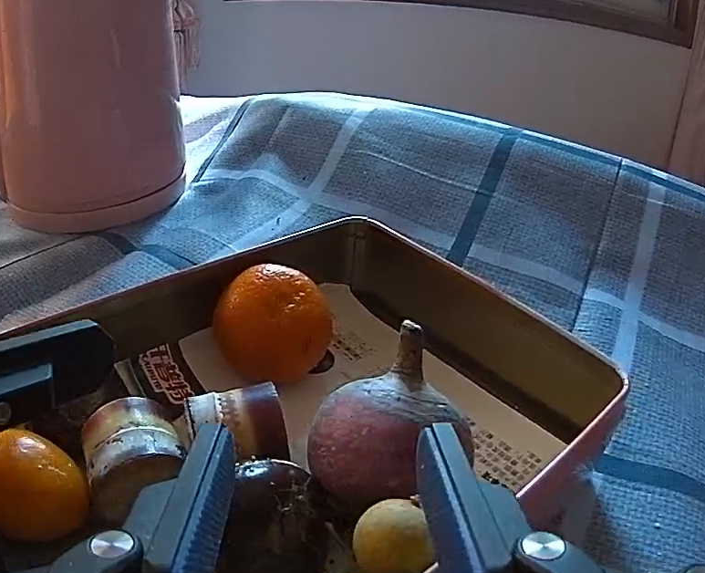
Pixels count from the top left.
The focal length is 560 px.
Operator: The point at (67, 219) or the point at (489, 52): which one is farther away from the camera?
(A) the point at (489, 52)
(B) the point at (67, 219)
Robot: (A) the point at (489, 52)
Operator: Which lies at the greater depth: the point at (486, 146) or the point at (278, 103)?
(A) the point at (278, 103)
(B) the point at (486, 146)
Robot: (A) the point at (278, 103)
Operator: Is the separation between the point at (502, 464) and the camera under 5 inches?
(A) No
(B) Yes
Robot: (A) No
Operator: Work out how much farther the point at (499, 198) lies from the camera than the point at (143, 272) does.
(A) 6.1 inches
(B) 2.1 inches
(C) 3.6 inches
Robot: (B) 2.1 inches
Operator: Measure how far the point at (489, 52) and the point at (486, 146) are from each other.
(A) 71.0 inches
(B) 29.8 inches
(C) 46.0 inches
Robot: (C) 46.0 inches
